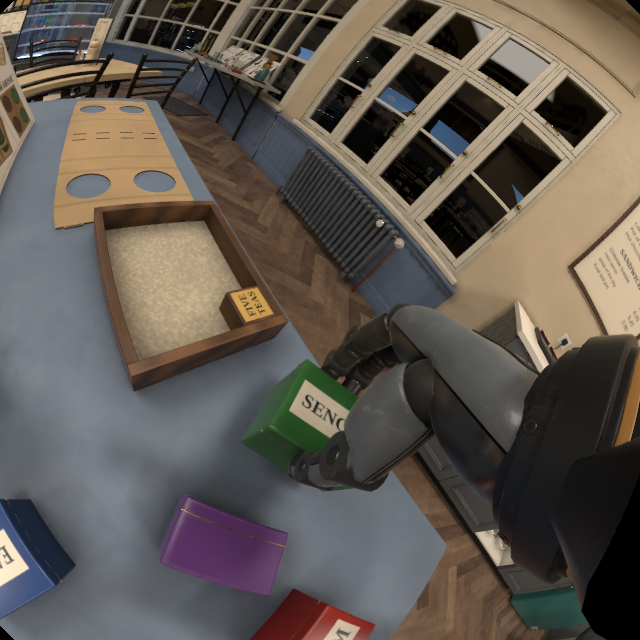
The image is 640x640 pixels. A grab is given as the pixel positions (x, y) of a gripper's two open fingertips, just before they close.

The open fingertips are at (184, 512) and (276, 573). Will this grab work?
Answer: No

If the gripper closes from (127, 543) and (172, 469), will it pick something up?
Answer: No

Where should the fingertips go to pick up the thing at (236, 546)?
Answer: [[203, 583], [234, 501]]

